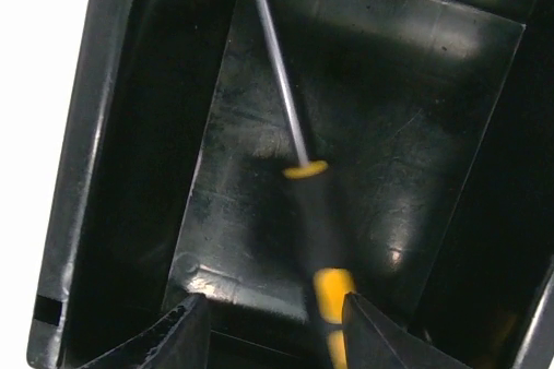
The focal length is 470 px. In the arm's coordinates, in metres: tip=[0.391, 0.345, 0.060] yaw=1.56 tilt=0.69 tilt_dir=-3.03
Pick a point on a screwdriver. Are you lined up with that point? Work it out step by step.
Screwdriver: at (323, 263)
Going straight down, the gripper lands at: (287, 274)
Offset right in the picture: about 0.014 m
Offset up in the picture: about 0.005 m
Picture right, in the arm's axes = (cos(yaw), sin(yaw)) = (cos(1.56), sin(1.56)) = (0.011, 1.000)
Picture up, in the arm's axes = (-sin(yaw), cos(yaw)) = (-1.000, 0.011)
Move = offset right * picture right + offset up * picture up = 0.014 * (0.011, 1.000) + 0.005 * (-1.000, 0.011) = (-0.005, 0.014) m
New position = tip + move = (0.391, 0.345) + (-0.005, 0.014) = (0.386, 0.359) m
Distance to move = sqrt((-0.005)^2 + 0.014^2) = 0.015 m
Lined up (within 0.02 m)? 0.015 < 0.02, so yes
